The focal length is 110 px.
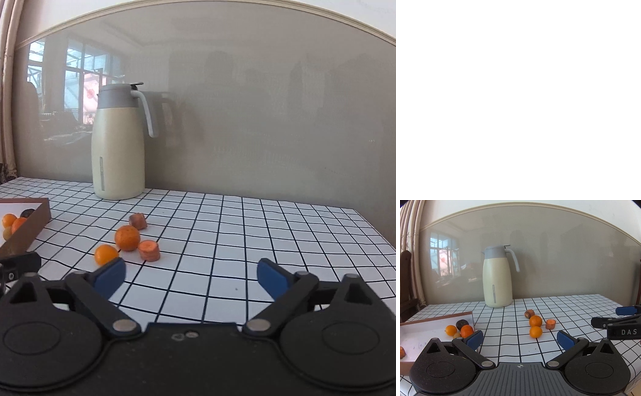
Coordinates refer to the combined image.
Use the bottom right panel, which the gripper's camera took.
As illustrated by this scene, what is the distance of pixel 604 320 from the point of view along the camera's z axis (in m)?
0.14

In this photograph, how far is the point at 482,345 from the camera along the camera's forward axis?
0.854 ft

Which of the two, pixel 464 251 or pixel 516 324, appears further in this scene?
pixel 464 251

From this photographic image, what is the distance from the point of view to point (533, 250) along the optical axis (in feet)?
1.82

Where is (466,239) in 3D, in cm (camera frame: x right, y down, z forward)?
(-29.9, -36.1, 50.3)

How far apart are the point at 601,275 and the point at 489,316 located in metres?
0.76

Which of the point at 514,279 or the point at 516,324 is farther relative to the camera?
the point at 514,279

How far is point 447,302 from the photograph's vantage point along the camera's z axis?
0.61 metres

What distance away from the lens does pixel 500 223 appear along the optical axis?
1.609 ft

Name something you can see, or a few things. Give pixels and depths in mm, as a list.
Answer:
- table (573, 305): 483 mm
- jug (497, 278): 453 mm

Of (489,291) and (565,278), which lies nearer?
(489,291)

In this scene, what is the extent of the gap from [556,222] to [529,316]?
0.56m

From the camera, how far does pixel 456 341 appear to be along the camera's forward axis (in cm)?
8.4

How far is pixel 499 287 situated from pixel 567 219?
0.58 meters

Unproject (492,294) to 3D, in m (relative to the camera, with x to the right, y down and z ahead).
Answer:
(-0.119, -0.043, 0.467)

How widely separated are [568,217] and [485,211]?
0.49m

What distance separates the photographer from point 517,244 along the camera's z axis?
539mm

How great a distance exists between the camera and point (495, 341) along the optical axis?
0.919 ft
